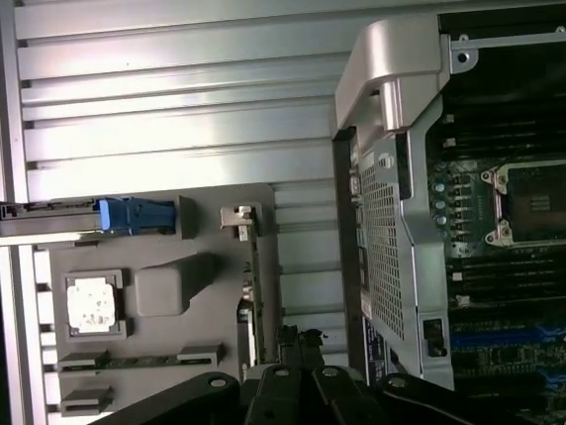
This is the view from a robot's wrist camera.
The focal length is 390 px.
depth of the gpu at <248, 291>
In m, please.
0.289 meters
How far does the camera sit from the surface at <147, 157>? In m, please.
0.377 meters
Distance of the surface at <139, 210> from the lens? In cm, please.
24.8 centimeters
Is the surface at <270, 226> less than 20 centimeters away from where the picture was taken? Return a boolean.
false
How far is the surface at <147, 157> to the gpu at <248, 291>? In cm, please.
17.8 centimeters
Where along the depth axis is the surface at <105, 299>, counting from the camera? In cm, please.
34.9 centimeters
